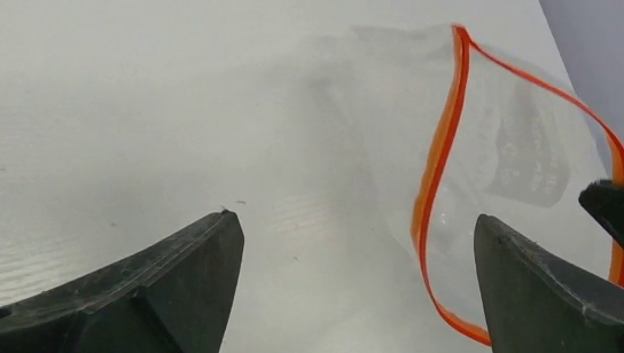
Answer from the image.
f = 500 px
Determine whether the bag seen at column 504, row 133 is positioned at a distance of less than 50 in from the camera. yes
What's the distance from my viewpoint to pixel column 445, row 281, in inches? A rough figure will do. It's roughly 19 in from the lens.
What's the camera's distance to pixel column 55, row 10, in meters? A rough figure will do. I'd estimate 0.37 m.
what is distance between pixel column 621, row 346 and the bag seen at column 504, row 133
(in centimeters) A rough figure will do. Just about 59 cm.
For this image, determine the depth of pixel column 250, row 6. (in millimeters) Around 456 mm.
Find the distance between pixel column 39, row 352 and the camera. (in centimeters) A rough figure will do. The depth is 7 cm.
